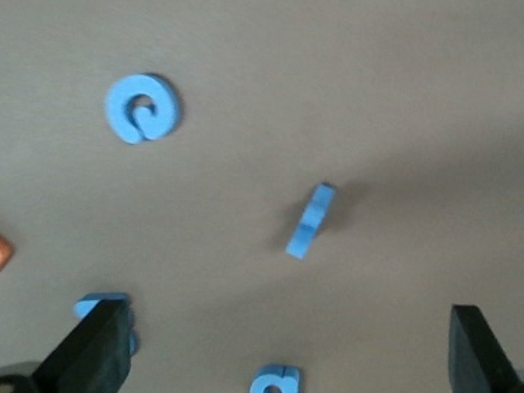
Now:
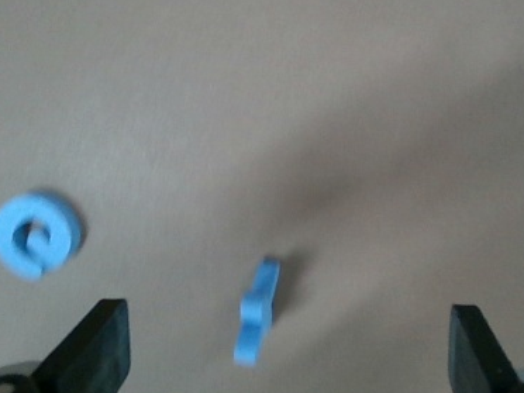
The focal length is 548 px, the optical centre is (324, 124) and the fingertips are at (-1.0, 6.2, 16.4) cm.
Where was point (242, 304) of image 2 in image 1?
[307, 209]
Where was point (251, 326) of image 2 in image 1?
[308, 227]
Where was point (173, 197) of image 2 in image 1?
[264, 113]
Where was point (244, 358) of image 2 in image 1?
[295, 251]
